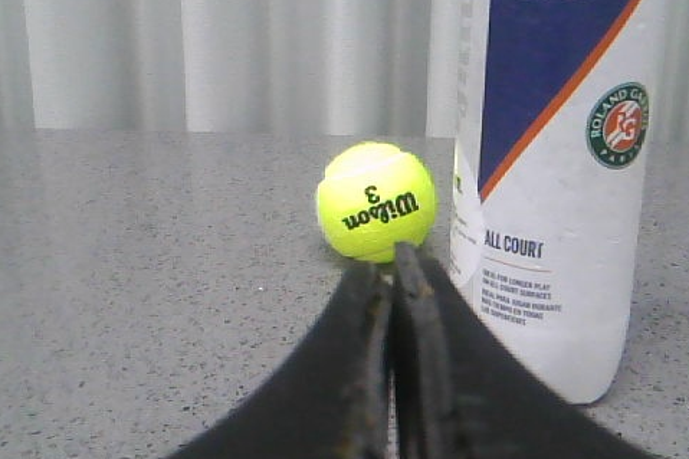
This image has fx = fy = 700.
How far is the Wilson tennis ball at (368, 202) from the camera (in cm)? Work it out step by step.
Actual size ≈ 6.8 cm
Edge pixels: (315, 202), (437, 202)
Size in the image = 437 - 315 = 122 px
Depth = focal length · actual size / size in the image = 700 · 6.8 / 122 = 39.0 cm
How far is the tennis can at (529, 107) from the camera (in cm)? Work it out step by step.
Actual size ≈ 6.9 cm
Edge pixels: (457, 100), (649, 120)
Size in the image = √((649 - 457)² + (120 - 100)²) = 193 px
Depth = focal length · actual size / size in the image = 700 · 6.9 / 193 = 25.0 cm
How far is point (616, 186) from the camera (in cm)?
25.1
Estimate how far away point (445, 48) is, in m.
0.660
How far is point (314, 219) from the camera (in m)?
0.469
